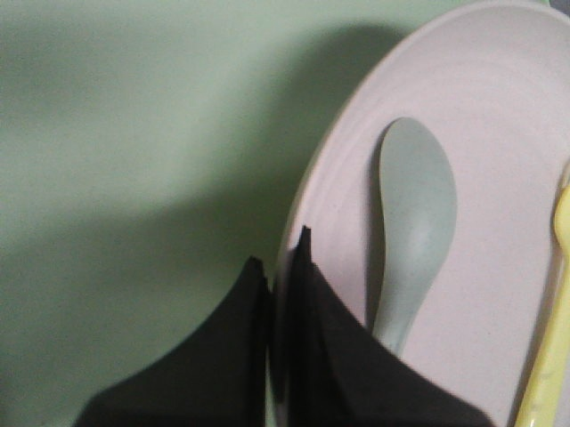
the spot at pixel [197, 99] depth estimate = 7 in
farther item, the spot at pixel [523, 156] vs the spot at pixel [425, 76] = the spot at pixel [523, 156]
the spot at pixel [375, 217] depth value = 6 in
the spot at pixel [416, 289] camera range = 6 in
